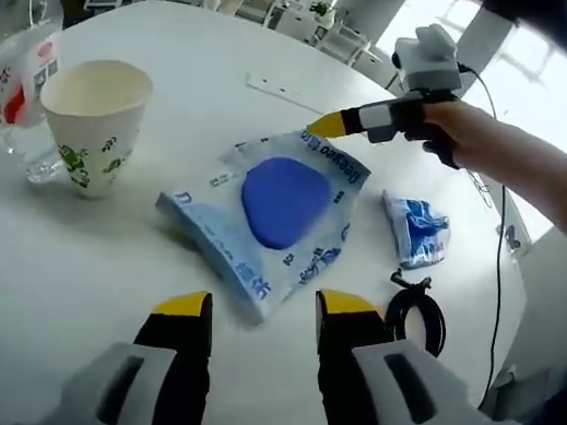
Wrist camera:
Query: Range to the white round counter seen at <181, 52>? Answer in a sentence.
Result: It's 11 inches away.
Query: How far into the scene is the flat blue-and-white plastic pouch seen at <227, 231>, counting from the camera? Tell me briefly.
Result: Somewhere near 6 inches.
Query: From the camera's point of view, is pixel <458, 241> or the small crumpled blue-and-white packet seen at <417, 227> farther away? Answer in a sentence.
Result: The more distant is pixel <458, 241>.
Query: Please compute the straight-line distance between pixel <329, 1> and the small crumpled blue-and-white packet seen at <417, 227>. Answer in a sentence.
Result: That's roughly 229 inches.
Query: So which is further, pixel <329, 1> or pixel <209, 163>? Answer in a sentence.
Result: Pixel <329, 1> is further away.
